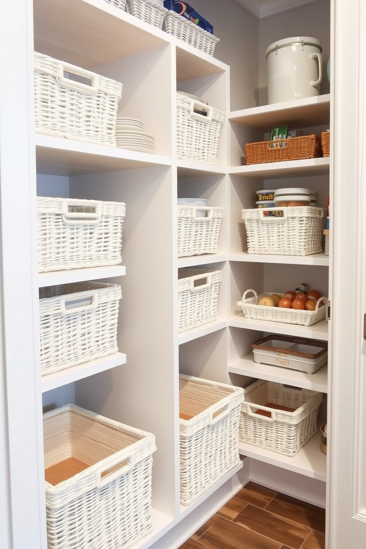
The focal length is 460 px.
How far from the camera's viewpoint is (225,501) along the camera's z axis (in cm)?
201

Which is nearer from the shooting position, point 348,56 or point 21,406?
point 21,406

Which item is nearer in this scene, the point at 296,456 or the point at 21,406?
the point at 21,406

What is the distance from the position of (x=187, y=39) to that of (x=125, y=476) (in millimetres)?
1531

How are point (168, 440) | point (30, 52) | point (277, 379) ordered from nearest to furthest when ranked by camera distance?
point (30, 52), point (168, 440), point (277, 379)

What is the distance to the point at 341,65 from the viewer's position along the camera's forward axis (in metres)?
1.51

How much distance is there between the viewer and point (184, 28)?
1.68 meters

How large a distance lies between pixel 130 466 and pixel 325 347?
109 cm

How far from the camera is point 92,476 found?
127 centimetres

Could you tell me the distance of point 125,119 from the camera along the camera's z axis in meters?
1.49

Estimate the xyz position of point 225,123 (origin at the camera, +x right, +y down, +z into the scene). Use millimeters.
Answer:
(182, -647, 1970)

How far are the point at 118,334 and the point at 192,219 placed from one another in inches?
20.6

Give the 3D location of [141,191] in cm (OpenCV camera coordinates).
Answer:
(-15, -30, 165)

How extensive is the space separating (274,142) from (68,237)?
3.30 feet

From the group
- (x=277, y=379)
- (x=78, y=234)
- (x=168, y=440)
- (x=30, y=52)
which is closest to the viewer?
(x=30, y=52)

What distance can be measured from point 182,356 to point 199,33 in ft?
4.52

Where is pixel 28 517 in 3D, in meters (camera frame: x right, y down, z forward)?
(-0.37, 0.58, 1.10)

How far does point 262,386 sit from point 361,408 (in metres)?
0.75

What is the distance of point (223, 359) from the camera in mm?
2055

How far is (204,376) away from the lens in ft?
6.97

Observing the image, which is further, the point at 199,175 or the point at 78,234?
the point at 199,175

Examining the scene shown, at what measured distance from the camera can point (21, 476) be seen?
1.08 metres

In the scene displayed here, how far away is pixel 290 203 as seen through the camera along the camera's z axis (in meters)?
1.91
